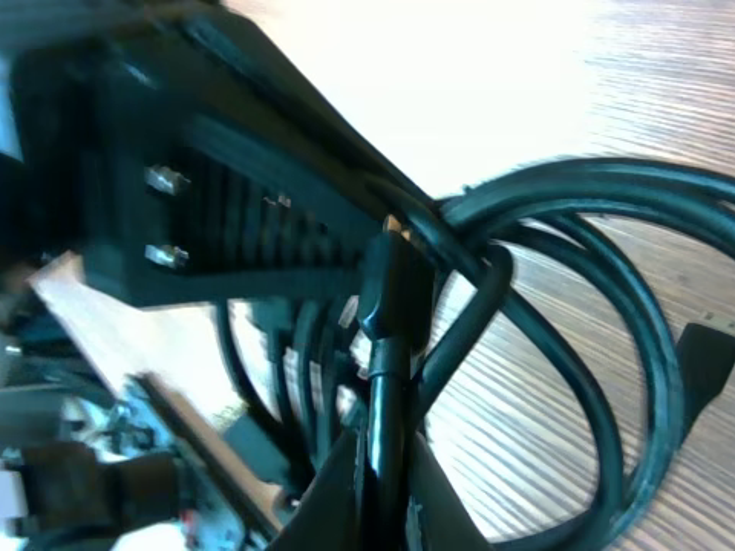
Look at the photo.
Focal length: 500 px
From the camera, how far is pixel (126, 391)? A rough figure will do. Its depth is about 54 centimetres.
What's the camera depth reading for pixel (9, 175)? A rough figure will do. The depth is 9 centimetres.
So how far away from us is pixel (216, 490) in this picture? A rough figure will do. Around 43 centimetres.
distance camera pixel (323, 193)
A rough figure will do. Maybe 10 centimetres.
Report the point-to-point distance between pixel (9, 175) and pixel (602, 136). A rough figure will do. That's roughly 27 centimetres.
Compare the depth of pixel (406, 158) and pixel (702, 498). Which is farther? pixel (406, 158)
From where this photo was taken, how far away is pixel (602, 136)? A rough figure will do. Estimated at 27 centimetres.
